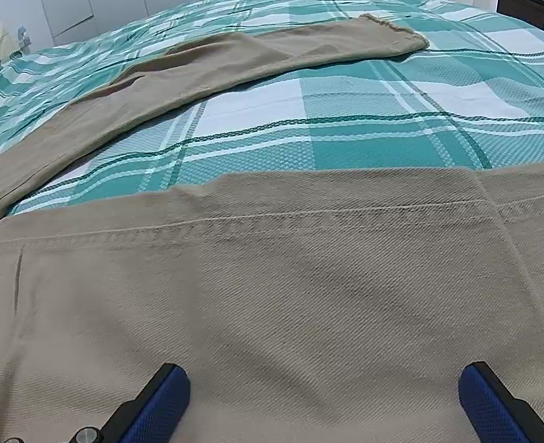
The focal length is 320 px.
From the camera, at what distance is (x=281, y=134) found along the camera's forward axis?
0.610ft

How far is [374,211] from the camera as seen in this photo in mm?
126

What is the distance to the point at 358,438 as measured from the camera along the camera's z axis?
7.3cm

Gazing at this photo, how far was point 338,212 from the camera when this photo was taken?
0.128 metres

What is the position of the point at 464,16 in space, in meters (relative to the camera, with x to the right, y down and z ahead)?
(0.295, -0.365, 0.384)

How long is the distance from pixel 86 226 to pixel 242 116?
0.402 feet

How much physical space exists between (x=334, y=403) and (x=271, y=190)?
0.294 feet

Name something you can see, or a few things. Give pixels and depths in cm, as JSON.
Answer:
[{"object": "green plaid bedspread", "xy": [370, 125], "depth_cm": 17.8}]

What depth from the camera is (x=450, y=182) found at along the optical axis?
0.129 m

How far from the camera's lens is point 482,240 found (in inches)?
4.11

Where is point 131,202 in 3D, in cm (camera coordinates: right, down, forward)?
(-7.5, -1.2, 16.0)

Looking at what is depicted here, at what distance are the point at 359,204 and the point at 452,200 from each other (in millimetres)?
42

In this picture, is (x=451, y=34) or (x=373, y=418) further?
(x=451, y=34)

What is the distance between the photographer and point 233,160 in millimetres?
174

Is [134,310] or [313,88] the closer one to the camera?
[134,310]

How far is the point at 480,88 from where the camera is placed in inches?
8.39

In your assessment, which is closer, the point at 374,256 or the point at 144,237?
the point at 374,256
